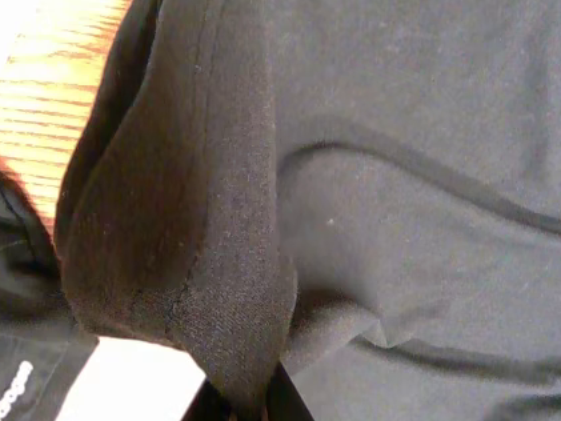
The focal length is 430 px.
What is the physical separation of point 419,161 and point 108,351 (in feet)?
0.75

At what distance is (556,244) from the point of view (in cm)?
28.6

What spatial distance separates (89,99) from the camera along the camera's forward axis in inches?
9.07

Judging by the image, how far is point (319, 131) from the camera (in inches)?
9.99

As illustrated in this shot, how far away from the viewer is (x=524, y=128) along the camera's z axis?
0.27m

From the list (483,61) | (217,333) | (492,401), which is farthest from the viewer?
(492,401)

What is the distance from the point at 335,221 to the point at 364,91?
78 mm

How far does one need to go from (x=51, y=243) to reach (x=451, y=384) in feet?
0.93

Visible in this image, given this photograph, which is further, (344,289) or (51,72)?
(344,289)

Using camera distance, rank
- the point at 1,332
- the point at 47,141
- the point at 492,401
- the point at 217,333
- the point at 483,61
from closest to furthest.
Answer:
1. the point at 217,333
2. the point at 1,332
3. the point at 47,141
4. the point at 483,61
5. the point at 492,401

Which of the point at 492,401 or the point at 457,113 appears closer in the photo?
the point at 457,113

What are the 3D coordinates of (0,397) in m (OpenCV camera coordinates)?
(-0.177, 0.118, 0.257)

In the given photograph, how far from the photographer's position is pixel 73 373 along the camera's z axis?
10.36 inches

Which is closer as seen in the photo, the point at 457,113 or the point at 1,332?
the point at 1,332

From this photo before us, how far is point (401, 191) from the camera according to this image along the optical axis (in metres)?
0.27

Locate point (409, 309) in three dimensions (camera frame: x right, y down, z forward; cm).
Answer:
(8.5, 6.6, 29.1)

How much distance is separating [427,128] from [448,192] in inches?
1.64

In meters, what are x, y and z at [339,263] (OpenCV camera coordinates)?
(0.036, 0.033, 0.276)

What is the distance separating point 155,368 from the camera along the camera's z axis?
0.921 feet

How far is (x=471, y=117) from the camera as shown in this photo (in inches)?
10.29

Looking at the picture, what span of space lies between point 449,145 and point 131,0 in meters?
0.20

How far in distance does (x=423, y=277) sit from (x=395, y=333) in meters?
0.04

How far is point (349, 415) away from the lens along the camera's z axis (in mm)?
311
